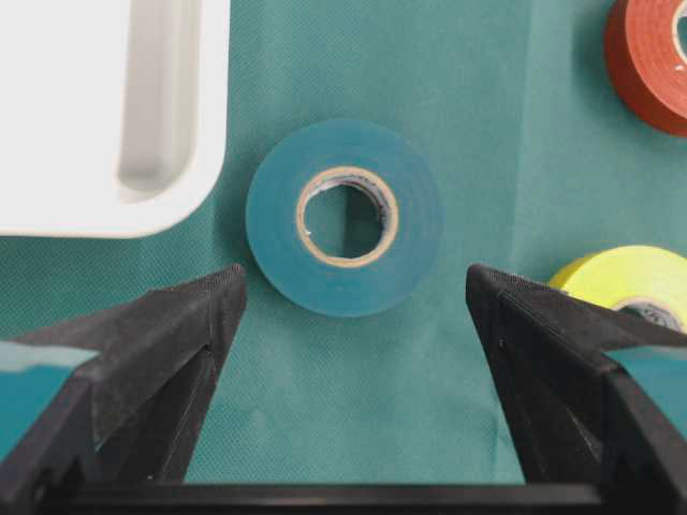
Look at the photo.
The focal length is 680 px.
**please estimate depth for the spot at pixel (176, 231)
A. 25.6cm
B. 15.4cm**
A. 25.6cm

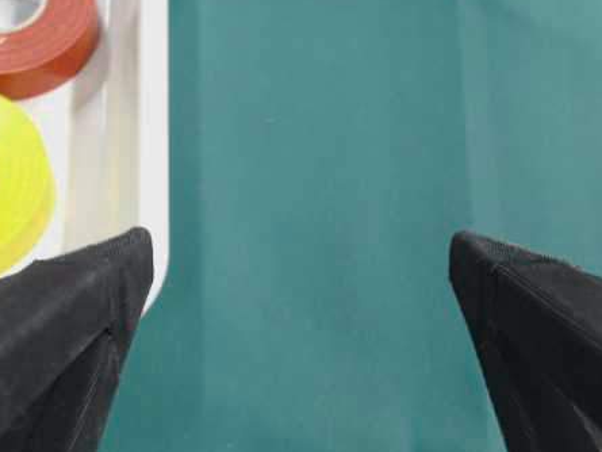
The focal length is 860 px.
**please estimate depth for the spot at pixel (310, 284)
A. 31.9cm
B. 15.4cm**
A. 31.9cm

